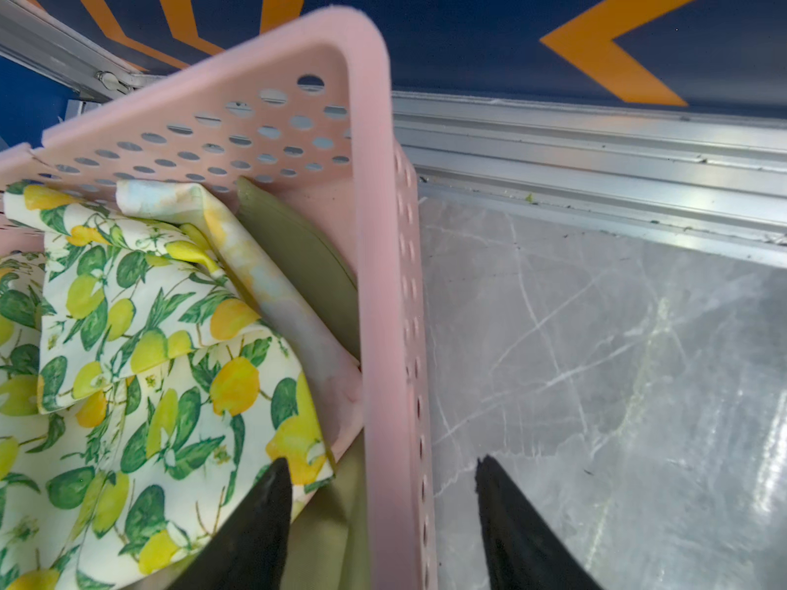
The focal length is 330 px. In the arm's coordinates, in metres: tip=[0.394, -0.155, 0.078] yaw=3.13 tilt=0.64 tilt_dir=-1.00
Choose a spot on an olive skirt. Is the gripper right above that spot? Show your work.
Olive skirt: at (300, 250)
Where the gripper would land: (386, 476)
Gap right in the picture ≈ -0.065 m
Gap up in the picture ≈ 0.072 m
Picture right, in the arm's axes = (cos(yaw), sin(yaw)) = (cos(3.13), sin(3.13)) = (-1.000, 0.012)
Picture up, in the arm's axes = (-sin(yaw), cos(yaw)) = (-0.012, -1.000)
Move = gap right × picture right + gap up × picture up = -0.065 × (-1.000, 0.012) + 0.072 × (-0.012, -1.000) = (0.064, -0.073) m
New position = tip + move = (0.394, -0.155) + (0.064, -0.073) = (0.458, -0.228) m
Distance to move = √(0.064² + (-0.073)²) = 0.097 m
Lined up (within 0.02 m)? 0.097 ≥ 0.02, so no
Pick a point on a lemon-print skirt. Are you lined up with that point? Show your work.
Lemon-print skirt: at (126, 357)
Where the gripper would land: (386, 476)
Gap right in the picture ≈ -0.130 m
Gap up in the picture ≈ 0.023 m
Picture right, in the arm's axes = (cos(yaw), sin(yaw)) = (cos(3.13), sin(3.13)) = (-1.000, 0.012)
Picture up, in the arm's axes = (-sin(yaw), cos(yaw)) = (-0.012, -1.000)
Move = gap right × picture right + gap up × picture up = -0.130 × (-1.000, 0.012) + 0.023 × (-0.012, -1.000) = (0.130, -0.025) m
New position = tip + move = (0.394, -0.155) + (0.130, -0.025) = (0.524, -0.180) m
Distance to move = √(0.130² + (-0.025)²) = 0.132 m
Lined up (within 0.02 m)? 0.132 ≥ 0.02, so no
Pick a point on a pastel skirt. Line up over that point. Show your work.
Pastel skirt: at (260, 287)
Where the gripper would land: (386, 476)
Gap right in the picture ≈ -0.074 m
Gap up in the picture ≈ 0.054 m
Picture right, in the arm's axes = (cos(yaw), sin(yaw)) = (cos(3.13), sin(3.13)) = (-1.000, 0.012)
Picture up, in the arm's axes = (-sin(yaw), cos(yaw)) = (-0.012, -1.000)
Move = gap right × picture right + gap up × picture up = -0.074 × (-1.000, 0.012) + 0.054 × (-0.012, -1.000) = (0.073, -0.055) m
New position = tip + move = (0.394, -0.155) + (0.073, -0.055) = (0.467, -0.210) m
Distance to move = √(0.073² + (-0.055)²) = 0.091 m
Lined up to begin with (within 0.02 m)? 0.091 ≥ 0.02, so no
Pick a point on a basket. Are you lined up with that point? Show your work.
Basket: at (373, 203)
Where the gripper would land: (386, 476)
Gap right in the picture ≈ 0.003 m
Gap up in the picture ≈ 0.069 m
Picture right, in the arm's axes = (cos(yaw), sin(yaw)) = (cos(3.13), sin(3.13)) = (-1.000, 0.012)
Picture up, in the arm's axes = (-sin(yaw), cos(yaw)) = (-0.012, -1.000)
Move = gap right × picture right + gap up × picture up = 0.003 × (-1.000, 0.012) + 0.069 × (-0.012, -1.000) = (-0.004, -0.069) m
New position = tip + move = (0.394, -0.155) + (-0.004, -0.069) = (0.390, -0.224) m
Distance to move = √((-0.004)² + (-0.069)²) = 0.069 m
Lined up (within 0.02 m)? 0.069 ≥ 0.02, so no
